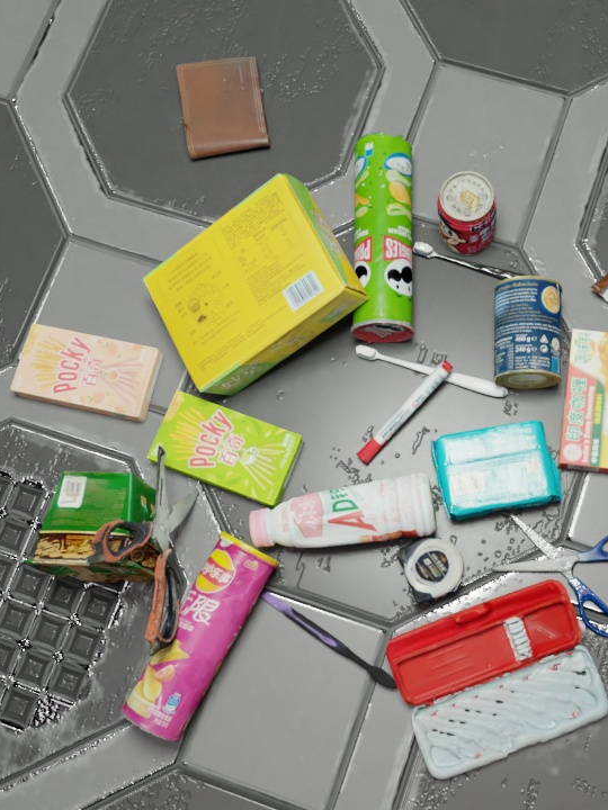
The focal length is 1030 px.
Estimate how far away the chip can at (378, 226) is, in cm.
118.3
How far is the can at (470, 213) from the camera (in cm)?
117.1
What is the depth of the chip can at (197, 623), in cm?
108.5
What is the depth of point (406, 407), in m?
1.143
